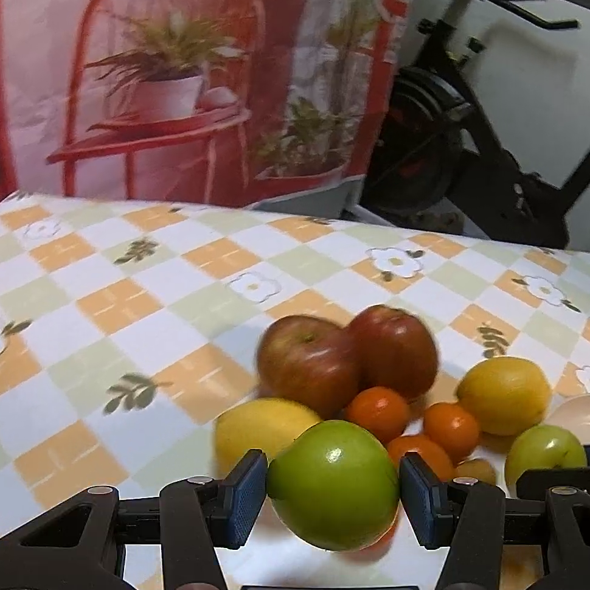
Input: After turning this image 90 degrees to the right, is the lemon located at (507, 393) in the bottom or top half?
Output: bottom
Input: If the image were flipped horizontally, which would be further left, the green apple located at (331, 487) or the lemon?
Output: the lemon
